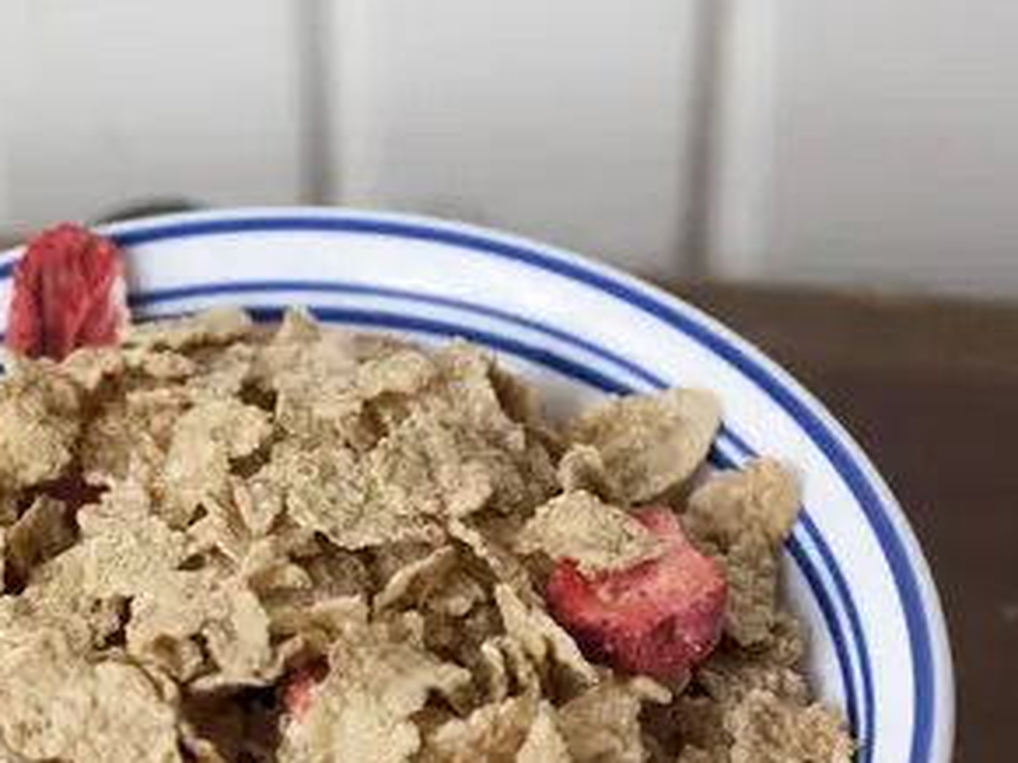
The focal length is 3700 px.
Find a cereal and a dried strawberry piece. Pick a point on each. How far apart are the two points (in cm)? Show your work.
Cereal: pixel (648, 439), depth ≈ 48.4 cm
Dried strawberry piece: pixel (645, 607), depth ≈ 45.4 cm
Offset across the image ≈ 2.1 cm
Depth offset = 48.4 - 45.4 = 3.0 cm
Distance = √(offset across the image² + depth offset²) = √(2.1² + 3.0²) = 3.7 cm
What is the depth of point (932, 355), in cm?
56.6
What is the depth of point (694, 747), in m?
0.453
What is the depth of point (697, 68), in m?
0.598
